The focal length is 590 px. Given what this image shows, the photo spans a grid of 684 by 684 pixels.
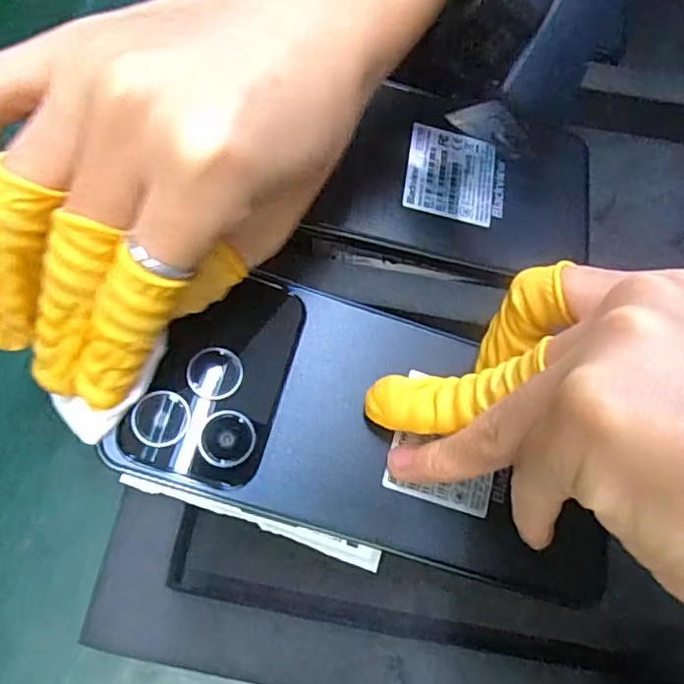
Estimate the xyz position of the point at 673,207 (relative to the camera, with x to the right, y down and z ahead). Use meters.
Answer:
(0.141, -0.057, 0.250)

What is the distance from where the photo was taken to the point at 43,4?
0.934ft

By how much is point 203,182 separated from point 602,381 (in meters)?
0.093

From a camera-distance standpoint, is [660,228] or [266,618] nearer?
[266,618]

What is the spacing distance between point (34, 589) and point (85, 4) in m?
0.272

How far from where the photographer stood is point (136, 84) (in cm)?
12.7

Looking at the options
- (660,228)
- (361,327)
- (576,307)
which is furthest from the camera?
(660,228)

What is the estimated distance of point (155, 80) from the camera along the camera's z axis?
0.129 metres

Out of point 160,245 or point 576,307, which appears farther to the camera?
point 576,307

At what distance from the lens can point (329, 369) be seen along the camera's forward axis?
0.648 feet

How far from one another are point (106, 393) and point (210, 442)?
33 millimetres

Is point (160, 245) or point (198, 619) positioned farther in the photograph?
point (198, 619)

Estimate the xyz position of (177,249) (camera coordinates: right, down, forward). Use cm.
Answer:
(-3.9, -2.2, 13.7)

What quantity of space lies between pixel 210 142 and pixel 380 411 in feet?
0.305

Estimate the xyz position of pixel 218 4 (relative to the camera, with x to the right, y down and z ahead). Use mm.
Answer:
(-32, -87, 151)

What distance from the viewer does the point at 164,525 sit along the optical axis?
0.178 meters

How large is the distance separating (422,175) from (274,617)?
0.535 feet

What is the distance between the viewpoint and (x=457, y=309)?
20.7 centimetres

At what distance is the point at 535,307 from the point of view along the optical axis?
0.169m

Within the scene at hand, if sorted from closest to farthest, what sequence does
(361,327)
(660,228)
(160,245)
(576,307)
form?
1. (160,245)
2. (576,307)
3. (361,327)
4. (660,228)

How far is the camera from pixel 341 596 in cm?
19.1

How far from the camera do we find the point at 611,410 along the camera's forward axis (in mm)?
110

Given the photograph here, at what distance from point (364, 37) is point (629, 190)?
0.149 meters
